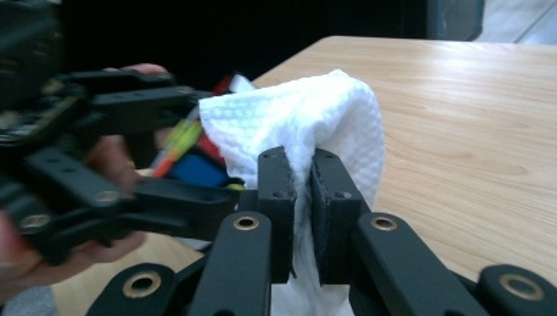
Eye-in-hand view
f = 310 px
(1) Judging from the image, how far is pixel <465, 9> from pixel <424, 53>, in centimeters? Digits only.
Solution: 149.2
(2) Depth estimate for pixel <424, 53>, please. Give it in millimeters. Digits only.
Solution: 471
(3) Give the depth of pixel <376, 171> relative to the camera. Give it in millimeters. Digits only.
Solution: 120
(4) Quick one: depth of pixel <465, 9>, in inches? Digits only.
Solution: 63.4
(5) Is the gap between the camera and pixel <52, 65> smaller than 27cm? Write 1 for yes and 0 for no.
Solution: 1
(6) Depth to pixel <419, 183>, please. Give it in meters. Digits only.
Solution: 0.279
